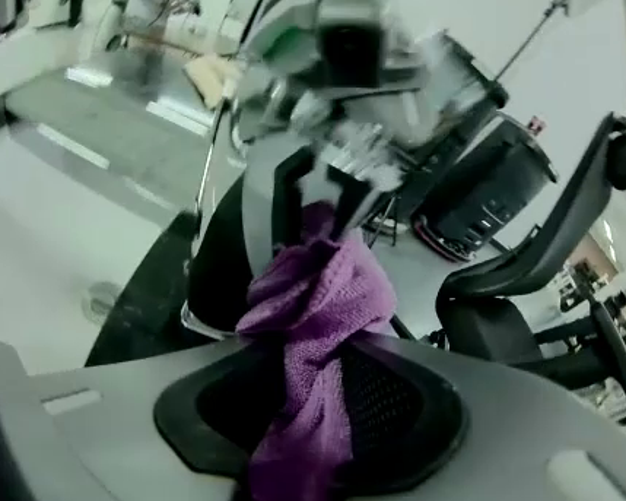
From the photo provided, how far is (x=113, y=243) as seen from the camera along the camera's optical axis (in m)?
0.145

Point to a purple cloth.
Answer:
[317,343]

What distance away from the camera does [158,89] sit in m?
0.256

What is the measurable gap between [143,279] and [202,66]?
41.9cm

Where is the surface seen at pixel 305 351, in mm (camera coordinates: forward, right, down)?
(94, -3, 44)

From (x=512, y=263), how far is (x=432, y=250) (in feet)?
3.942

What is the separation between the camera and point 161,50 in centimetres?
34.5

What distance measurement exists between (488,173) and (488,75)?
0.699 metres

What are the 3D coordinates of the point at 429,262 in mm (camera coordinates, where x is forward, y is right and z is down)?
(1437, 808, 94)

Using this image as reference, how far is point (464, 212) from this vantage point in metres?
1.309

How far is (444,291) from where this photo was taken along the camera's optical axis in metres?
0.599

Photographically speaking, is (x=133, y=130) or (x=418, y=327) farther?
(x=418, y=327)

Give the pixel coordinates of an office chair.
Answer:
(549, 246)

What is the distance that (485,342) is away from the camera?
0.424 meters

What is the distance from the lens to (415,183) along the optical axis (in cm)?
108.2

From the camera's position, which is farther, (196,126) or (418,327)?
(418,327)

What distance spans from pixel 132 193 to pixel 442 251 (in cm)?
176.0

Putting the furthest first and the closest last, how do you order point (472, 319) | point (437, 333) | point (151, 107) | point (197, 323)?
point (437, 333) → point (472, 319) → point (151, 107) → point (197, 323)

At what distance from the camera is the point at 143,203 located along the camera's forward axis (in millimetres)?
175
